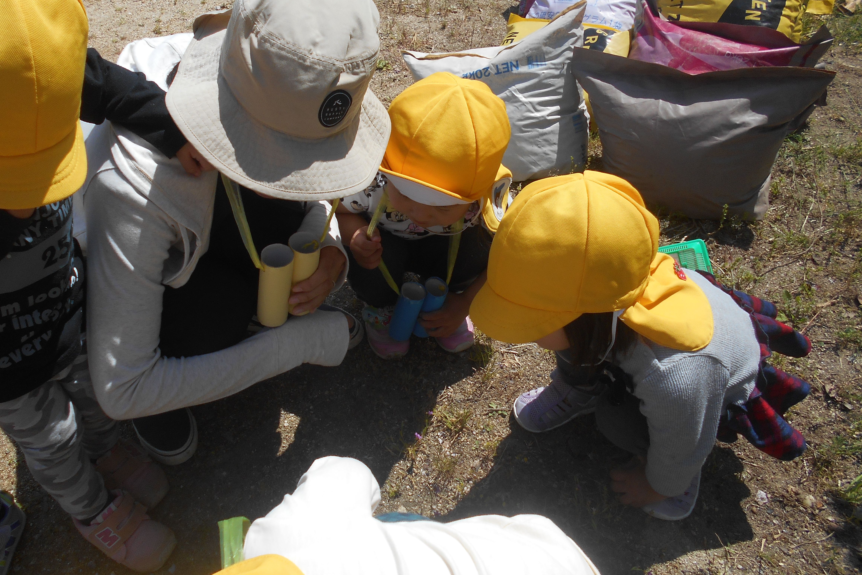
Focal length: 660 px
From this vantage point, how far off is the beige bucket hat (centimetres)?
around 73.2 cm
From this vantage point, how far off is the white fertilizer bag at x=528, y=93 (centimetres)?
around 147.6 cm
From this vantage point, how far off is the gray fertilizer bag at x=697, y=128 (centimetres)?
around 136.6 cm
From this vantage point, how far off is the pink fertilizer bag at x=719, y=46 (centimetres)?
around 145.4 cm
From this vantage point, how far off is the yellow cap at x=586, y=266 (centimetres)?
around 79.7 cm
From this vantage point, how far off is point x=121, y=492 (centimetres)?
around 104.9 cm
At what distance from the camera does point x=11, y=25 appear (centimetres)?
around 62.1 cm
